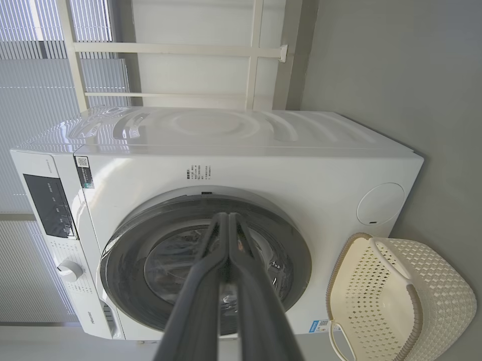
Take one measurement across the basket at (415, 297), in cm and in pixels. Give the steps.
Real size ≈ 27.3 cm
Opposite edges: (327, 297), (475, 297)
Size in pixels = 475 − 327 = 148 px
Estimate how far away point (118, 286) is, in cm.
50.6
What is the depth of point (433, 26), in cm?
47.0
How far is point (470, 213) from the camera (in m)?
0.408
